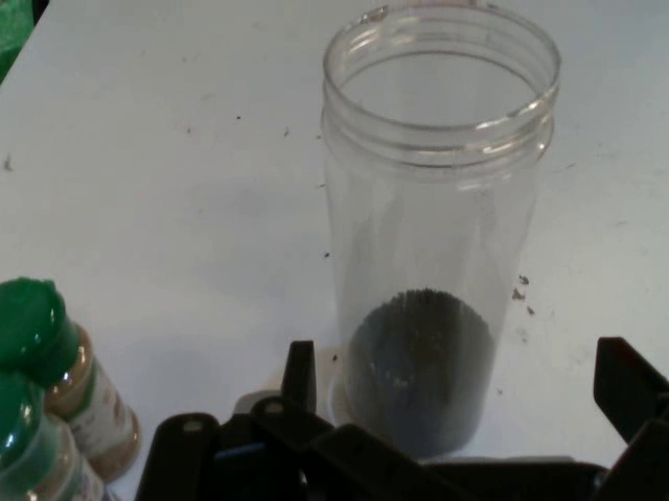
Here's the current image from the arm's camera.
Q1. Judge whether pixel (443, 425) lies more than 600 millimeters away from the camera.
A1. No.

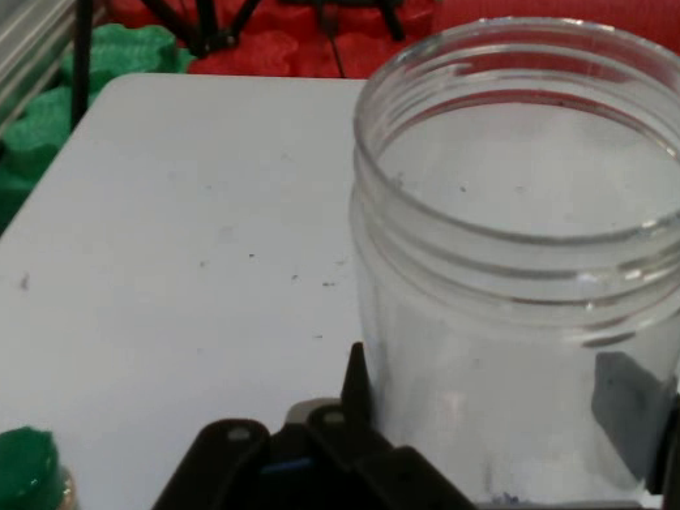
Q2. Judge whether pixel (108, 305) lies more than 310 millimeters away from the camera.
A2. Yes.

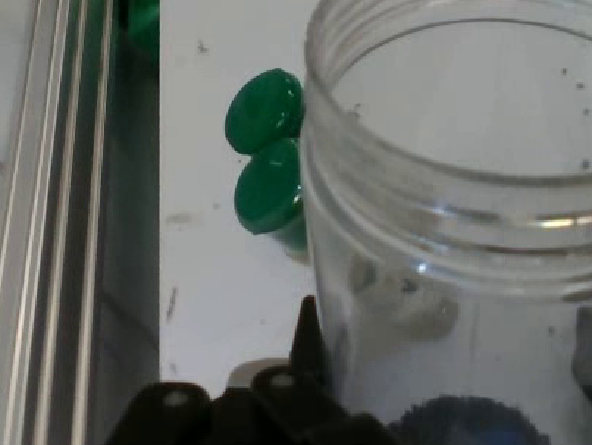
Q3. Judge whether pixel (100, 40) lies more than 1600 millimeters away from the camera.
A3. No.

